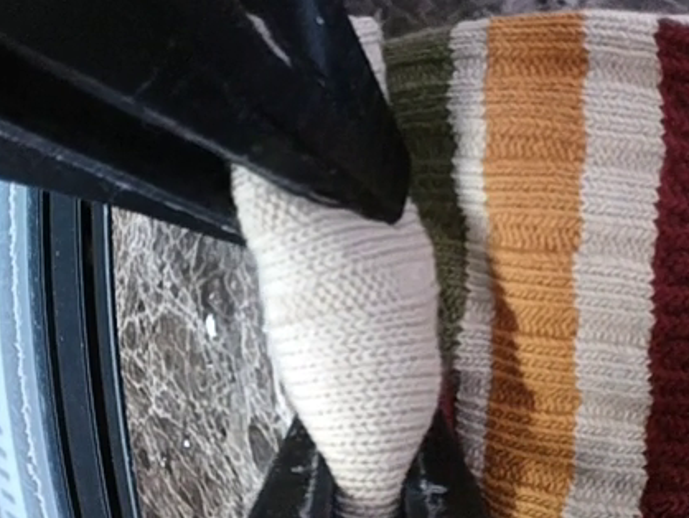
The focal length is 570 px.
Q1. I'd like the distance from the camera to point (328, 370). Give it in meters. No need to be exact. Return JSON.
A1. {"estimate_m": 0.07}

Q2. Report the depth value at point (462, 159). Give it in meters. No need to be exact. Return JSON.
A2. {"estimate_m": 0.08}

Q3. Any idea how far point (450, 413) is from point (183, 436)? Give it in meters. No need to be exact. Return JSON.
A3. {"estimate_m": 0.08}

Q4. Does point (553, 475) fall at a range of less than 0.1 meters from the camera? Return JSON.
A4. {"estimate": true}

